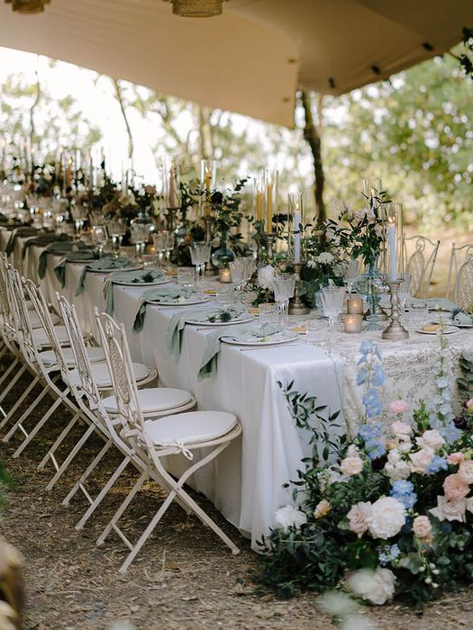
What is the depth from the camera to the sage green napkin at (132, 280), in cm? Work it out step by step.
Edge pixels: (103, 310), (165, 274)
Real span across the view ~ 37.3 cm
Span in pixels = sqrt((165 - 103)**2 + (310 - 274)**2) = 72 px
Focal length ~ 920 px
Depth = focal length * real span / span in pixels = 920 * 37.3 / 72 = 476.6 cm
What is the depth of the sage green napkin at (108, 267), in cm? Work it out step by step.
Edge pixels: (75, 292), (134, 263)
Real span across the view ~ 37.8 cm
Span in pixels = sqrt((134 - 75)**2 + (292 - 263)**2) = 66 px
Depth = focal length * real span / span in pixels = 920 * 37.8 / 66 = 526.9 cm
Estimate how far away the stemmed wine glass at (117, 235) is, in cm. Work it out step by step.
Edge pixels: (111, 219), (120, 248)
Real span across the view ~ 18.6 cm
Span in pixels = sqrt((120 - 111)**2 + (248 - 219)**2) = 30 px
Depth = focal length * real span / span in pixels = 920 * 18.6 / 30 = 570.4 cm
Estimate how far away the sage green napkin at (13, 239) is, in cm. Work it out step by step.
Edge pixels: (4, 252), (36, 228)
Real span across the view ~ 29.4 cm
Span in pixels = sqrt((36 - 4)**2 + (252 - 228)**2) = 40 px
Depth = focal length * real span / span in pixels = 920 * 29.4 / 40 = 676.2 cm
